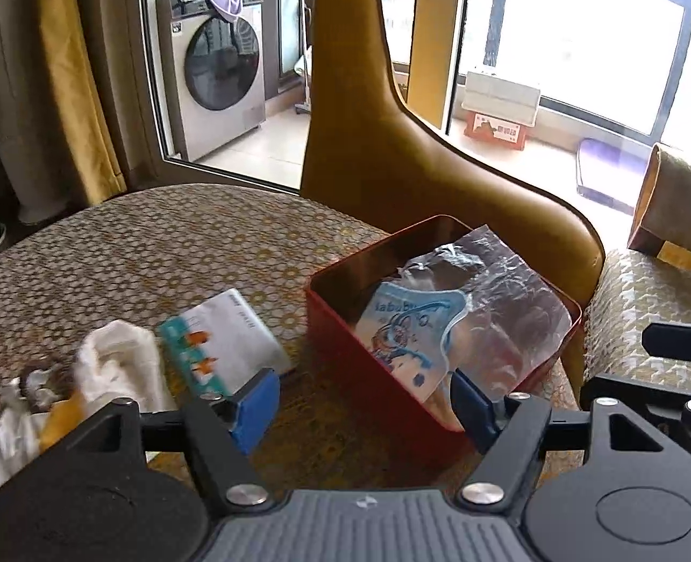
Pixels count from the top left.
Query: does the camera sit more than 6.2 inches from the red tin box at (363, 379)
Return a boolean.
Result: true
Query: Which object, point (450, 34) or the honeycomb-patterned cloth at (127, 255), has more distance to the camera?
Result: point (450, 34)
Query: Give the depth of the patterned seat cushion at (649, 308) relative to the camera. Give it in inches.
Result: 18.3
